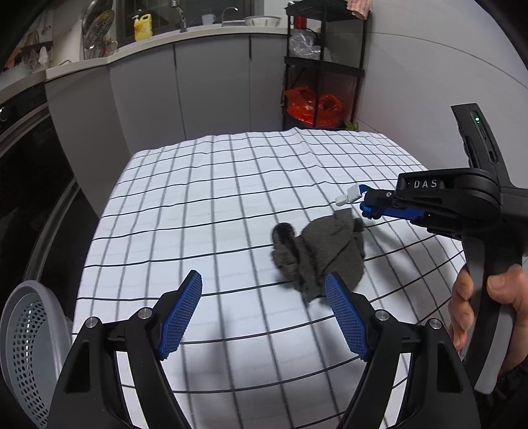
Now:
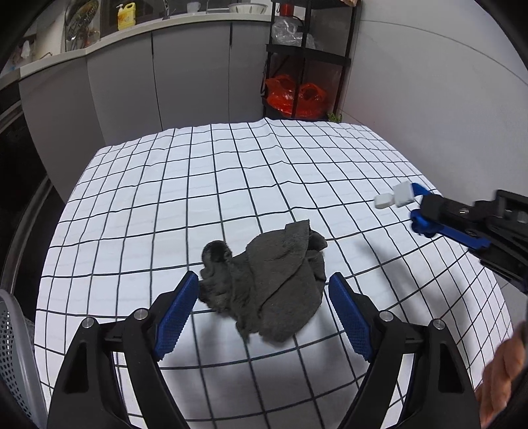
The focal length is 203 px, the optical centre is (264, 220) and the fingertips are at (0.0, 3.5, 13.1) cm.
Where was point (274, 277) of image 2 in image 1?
[331, 248]
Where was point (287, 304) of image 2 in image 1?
[342, 269]
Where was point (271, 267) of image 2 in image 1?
[328, 241]
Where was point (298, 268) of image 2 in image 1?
[348, 243]
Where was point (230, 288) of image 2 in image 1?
[297, 259]
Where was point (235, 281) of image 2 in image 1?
[301, 253]
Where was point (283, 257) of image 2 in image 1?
[336, 234]
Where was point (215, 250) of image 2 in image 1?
[280, 232]
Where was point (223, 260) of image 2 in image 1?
[288, 238]
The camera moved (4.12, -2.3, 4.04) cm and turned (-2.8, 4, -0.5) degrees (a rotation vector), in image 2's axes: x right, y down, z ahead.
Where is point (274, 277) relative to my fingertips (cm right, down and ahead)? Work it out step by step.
Same point in image 1: (331, 248)
Lens distortion: too large to triangulate
Estimated depth ≈ 13.7 cm
Right of the camera = (x - centre x) * depth / focal length = (274 - 264) * 13.7 / 203 = 0.7 cm
Down from the camera = (y - centre y) * depth / focal length = (277 - 220) * 13.7 / 203 = 3.8 cm
Offset = (right, down, depth) - fingertips = (0.7, 3.8, 13.7) - (0.0, 3.5, 13.1) = (0.7, 0.3, 0.6) cm
Between the fingers? maybe
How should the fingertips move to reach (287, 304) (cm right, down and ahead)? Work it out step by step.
Same point in image 1: (342, 269)
Lens distortion: small
With the camera's turn undone = (342, 269) rotated by (2.8, -4, 0.5) degrees = (325, 258)
Disparity in y = 258 - 304 = -46 px
Pixels from centre = 258 - 220 = 38 px
Depth = (focal length * move down - pixels from centre * move ahead) / disparity = (203 * (-2.3) - 38 * 4.04) / (-46) = (-466.9 - 153.52) / (-46) = -620.42 / (-46) = 13.5 cm
Right of the camera ≈ 1.6 cm
Down from the camera ≈ 6.0 cm
Offset = (right, down, depth) - fingertips = (1.6, 6.0, 13.5) - (0.0, 3.5, 13.1) = (1.6, 2.5, 0.4) cm
Between the fingers? no
